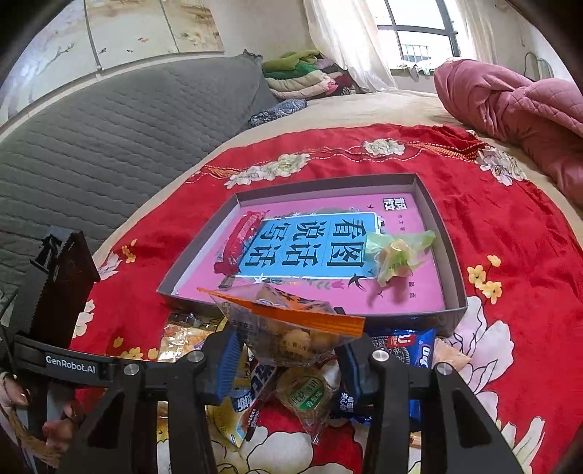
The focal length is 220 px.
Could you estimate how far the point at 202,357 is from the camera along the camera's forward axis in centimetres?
7.4

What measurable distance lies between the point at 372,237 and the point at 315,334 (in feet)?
0.580

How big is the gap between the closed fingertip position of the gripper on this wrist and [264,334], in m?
0.042

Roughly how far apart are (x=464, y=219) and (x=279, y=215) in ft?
0.836

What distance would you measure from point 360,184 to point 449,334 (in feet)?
0.773

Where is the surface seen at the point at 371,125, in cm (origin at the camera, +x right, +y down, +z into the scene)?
(23.8, -37.1, 53.5)

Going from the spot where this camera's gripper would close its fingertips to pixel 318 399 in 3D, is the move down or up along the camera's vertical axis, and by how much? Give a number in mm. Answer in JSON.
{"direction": "down", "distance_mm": 54}

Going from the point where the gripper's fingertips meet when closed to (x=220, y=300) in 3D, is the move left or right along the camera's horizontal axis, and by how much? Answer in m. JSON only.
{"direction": "left", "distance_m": 0.031}

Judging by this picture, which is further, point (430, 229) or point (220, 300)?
point (430, 229)

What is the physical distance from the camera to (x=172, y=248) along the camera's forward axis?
1.103 ft

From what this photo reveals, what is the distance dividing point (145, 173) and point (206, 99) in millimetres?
559

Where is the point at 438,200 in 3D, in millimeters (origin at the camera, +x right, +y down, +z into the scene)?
(202, -74, 247)

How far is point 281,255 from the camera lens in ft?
0.840

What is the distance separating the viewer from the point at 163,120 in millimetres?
679

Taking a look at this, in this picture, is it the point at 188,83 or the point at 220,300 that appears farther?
the point at 188,83

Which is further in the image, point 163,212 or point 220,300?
point 163,212

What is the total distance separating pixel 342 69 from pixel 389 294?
2581mm

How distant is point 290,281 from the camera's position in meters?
0.223

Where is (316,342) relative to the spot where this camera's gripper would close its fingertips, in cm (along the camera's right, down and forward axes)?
(1.0, -0.1, -4.5)

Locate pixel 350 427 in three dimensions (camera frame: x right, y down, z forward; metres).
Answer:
(0.040, 0.112, 0.110)

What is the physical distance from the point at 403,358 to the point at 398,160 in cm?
36.2

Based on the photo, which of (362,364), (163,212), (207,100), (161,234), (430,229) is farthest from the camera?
(207,100)

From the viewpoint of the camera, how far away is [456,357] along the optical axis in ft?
0.358

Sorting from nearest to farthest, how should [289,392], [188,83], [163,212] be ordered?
[289,392] < [163,212] < [188,83]

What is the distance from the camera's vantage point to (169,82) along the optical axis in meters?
0.678

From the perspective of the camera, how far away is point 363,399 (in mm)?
63

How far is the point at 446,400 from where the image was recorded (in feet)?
0.157
